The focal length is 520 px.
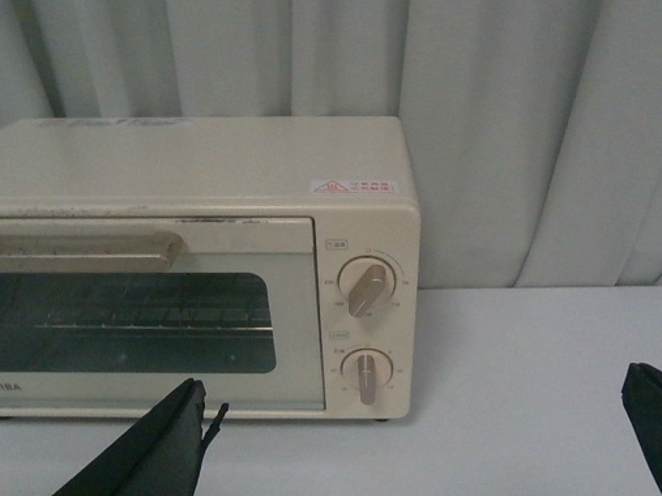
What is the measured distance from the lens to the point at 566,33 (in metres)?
0.441

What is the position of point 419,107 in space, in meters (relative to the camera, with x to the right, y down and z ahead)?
(0.080, -0.126, 0.467)

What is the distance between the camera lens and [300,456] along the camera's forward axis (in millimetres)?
395

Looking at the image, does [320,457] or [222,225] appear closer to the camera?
[222,225]

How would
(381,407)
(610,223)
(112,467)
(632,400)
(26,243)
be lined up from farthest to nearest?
(610,223)
(381,407)
(26,243)
(632,400)
(112,467)

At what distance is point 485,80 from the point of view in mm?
457

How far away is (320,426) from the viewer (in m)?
0.420

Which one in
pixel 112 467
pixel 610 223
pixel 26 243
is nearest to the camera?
pixel 112 467

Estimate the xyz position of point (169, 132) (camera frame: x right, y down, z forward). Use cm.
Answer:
(-13.6, -9.7, 44.6)

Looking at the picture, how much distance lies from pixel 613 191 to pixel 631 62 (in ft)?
0.404

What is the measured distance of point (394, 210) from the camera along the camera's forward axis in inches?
12.02

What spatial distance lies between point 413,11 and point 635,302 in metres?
0.396

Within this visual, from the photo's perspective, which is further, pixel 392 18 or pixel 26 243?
pixel 392 18

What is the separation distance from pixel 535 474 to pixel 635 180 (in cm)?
29.0

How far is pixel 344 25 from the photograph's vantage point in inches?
17.31

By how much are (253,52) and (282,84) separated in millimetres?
37

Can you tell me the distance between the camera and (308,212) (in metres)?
0.309

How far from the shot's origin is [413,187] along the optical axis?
0.336 meters

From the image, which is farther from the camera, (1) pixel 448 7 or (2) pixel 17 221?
(1) pixel 448 7

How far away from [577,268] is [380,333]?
324mm

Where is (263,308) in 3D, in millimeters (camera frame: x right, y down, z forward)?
(-45, 40, 346)

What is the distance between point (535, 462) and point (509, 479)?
0.028m

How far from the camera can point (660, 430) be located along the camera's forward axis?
8.7 cm
